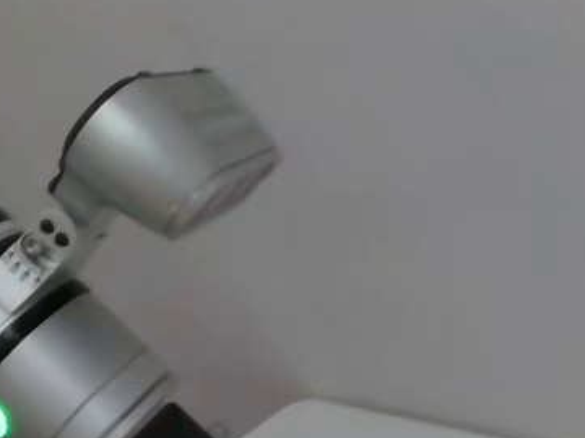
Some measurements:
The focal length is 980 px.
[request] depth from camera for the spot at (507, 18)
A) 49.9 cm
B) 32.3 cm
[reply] A
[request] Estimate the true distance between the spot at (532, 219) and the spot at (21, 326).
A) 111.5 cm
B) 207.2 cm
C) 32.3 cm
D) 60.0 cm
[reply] C
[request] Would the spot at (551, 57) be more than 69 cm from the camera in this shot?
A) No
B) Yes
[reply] A
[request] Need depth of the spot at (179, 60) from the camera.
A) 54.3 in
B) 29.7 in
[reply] B
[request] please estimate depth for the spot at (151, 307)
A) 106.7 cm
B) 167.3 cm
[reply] A
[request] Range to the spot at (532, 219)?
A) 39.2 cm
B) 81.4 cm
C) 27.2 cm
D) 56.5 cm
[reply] D
